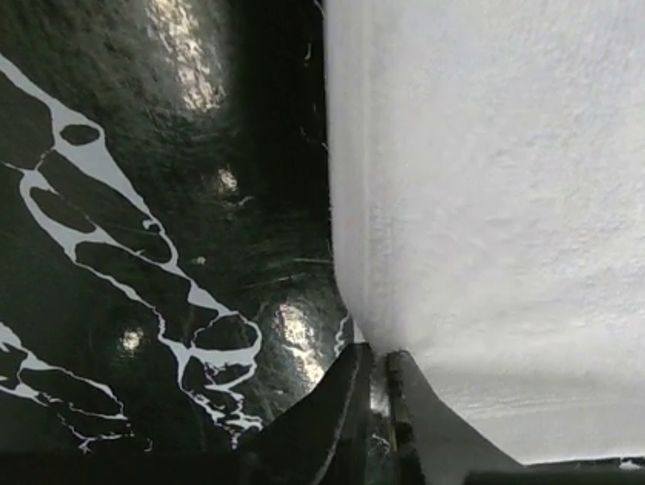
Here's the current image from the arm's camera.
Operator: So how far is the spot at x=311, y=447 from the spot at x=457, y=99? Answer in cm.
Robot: 7.6 centimetres
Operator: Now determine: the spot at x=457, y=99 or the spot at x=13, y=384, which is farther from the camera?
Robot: the spot at x=13, y=384
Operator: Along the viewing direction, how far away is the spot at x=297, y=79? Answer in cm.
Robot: 12.1 centimetres
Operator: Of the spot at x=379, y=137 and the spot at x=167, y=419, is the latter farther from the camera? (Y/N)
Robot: Y
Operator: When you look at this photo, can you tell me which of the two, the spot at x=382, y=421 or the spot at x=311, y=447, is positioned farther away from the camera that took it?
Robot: the spot at x=382, y=421
